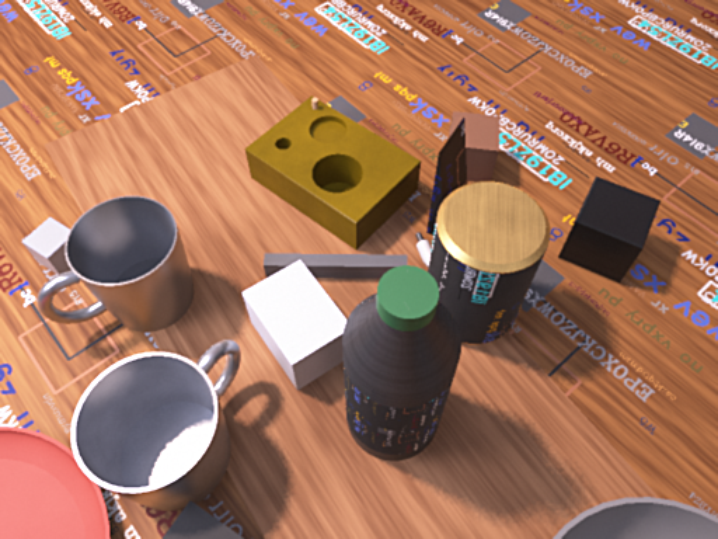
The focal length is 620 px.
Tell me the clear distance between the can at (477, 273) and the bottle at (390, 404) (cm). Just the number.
4.0
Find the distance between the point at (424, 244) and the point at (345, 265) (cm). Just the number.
7.0
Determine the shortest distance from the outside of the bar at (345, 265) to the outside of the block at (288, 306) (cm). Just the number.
1.3
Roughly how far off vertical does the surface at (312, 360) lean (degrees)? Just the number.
1
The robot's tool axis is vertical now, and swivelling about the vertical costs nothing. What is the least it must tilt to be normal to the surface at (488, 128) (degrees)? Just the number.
0
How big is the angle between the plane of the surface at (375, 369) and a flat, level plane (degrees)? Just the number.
60
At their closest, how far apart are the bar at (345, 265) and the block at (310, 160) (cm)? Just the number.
1.6
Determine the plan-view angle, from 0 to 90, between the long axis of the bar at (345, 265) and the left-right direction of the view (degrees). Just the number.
1
